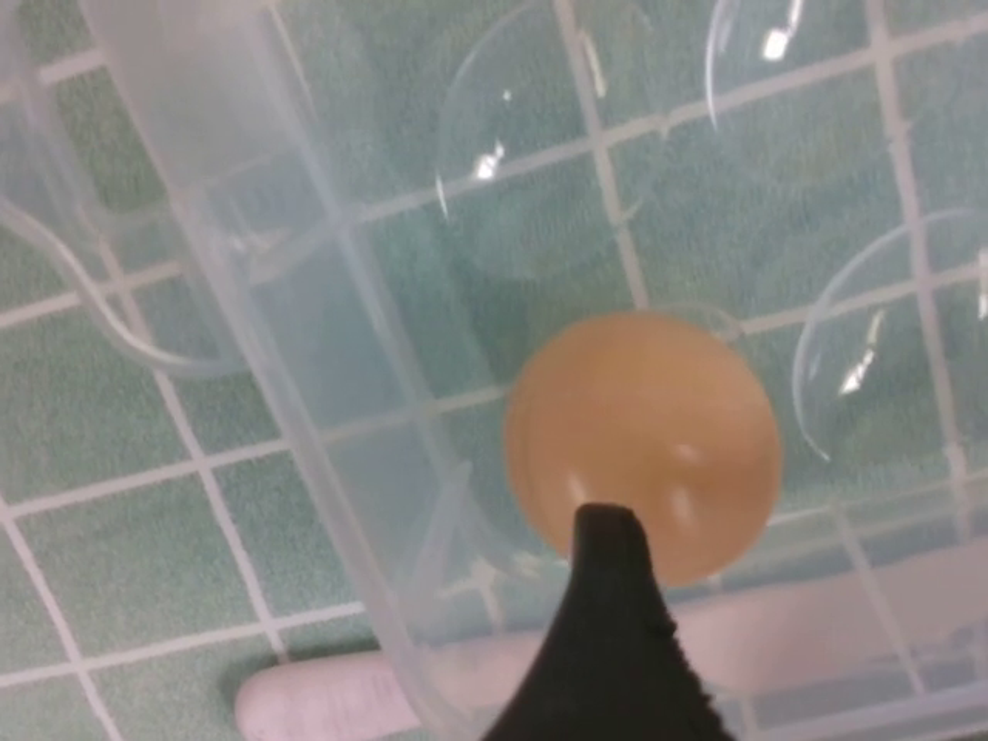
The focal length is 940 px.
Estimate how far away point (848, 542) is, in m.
0.186
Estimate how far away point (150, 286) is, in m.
0.193
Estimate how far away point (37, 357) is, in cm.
20.1
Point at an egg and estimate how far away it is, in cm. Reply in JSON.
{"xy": [636, 412], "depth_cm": 14.0}
